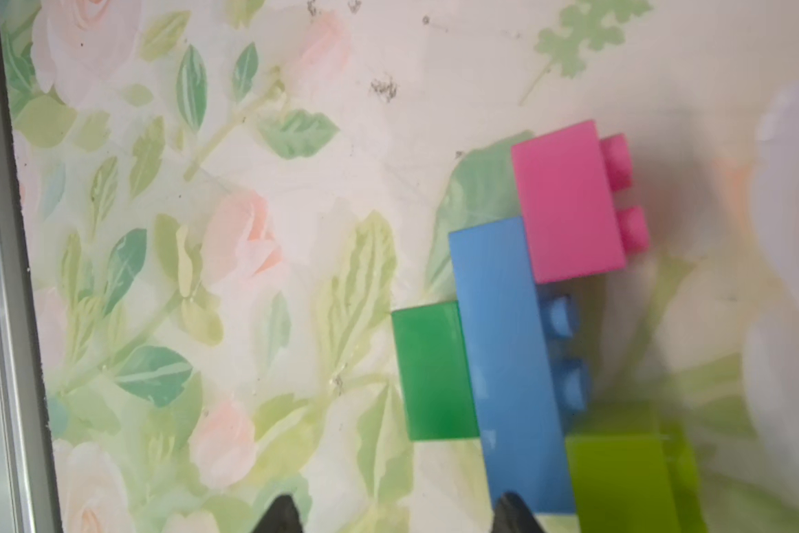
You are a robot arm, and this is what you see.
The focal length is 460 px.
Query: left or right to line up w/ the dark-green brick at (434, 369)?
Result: right
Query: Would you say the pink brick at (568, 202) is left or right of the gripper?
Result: right
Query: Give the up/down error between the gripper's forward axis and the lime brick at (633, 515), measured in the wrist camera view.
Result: down: 0.9 cm
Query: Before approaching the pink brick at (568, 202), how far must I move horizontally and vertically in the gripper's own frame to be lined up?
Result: right: 4.1 cm, then up: 4.7 cm
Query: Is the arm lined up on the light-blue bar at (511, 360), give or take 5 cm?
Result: yes
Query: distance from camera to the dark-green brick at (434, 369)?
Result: 13.3 cm
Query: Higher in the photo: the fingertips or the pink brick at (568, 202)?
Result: the pink brick at (568, 202)
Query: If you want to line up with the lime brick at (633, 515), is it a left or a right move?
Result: right
